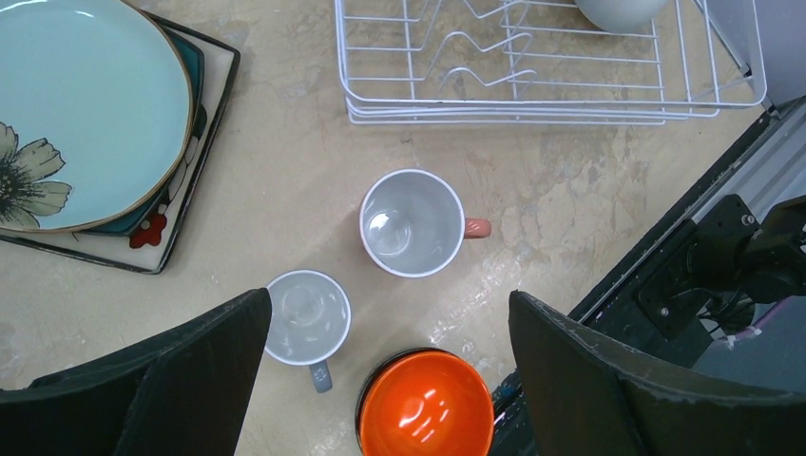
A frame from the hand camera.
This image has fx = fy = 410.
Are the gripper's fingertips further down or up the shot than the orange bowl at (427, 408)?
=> Up
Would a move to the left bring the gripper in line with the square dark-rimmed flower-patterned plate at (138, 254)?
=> Yes
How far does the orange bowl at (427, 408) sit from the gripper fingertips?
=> ~9.6 in
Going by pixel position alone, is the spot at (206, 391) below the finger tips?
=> Yes
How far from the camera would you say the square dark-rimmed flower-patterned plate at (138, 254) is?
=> ~13.2 in
